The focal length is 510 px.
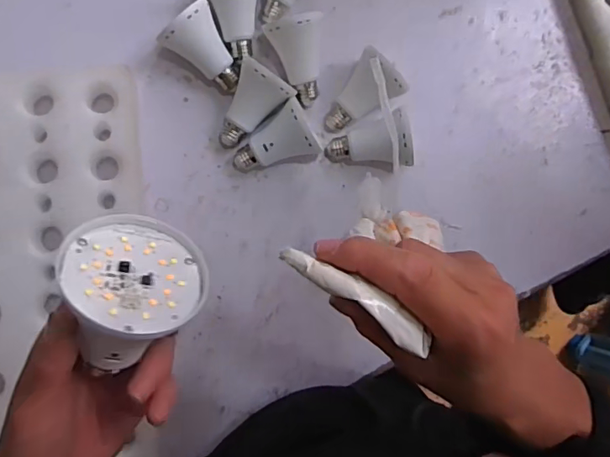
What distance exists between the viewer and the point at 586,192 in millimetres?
607

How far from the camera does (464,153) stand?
23.64 inches

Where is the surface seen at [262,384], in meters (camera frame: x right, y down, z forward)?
(-0.047, 0.173, 0.567)

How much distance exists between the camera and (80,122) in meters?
0.51

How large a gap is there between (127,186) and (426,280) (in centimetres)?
39.1

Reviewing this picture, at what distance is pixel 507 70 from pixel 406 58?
124mm

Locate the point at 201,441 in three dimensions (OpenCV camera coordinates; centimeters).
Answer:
(-11.2, 22.9, 54.8)

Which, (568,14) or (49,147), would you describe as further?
(568,14)

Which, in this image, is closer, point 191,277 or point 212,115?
point 191,277

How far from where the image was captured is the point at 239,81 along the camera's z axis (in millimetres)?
536

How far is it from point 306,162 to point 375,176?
79mm

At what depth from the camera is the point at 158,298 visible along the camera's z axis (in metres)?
0.23

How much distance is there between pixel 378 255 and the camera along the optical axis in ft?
0.71

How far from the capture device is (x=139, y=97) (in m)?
0.55

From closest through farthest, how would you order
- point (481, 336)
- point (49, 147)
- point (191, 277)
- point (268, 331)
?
point (481, 336) → point (191, 277) → point (49, 147) → point (268, 331)

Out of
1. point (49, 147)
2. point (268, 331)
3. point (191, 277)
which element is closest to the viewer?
point (191, 277)

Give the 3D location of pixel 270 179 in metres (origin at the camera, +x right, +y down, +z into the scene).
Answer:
(-0.038, -0.055, 0.571)

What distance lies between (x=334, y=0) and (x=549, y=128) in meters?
0.29

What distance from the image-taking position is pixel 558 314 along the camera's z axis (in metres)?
1.38

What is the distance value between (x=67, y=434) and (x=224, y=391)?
1.005ft

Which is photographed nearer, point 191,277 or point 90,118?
point 191,277

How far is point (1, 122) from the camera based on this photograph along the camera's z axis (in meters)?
0.51

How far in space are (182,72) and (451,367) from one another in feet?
1.49
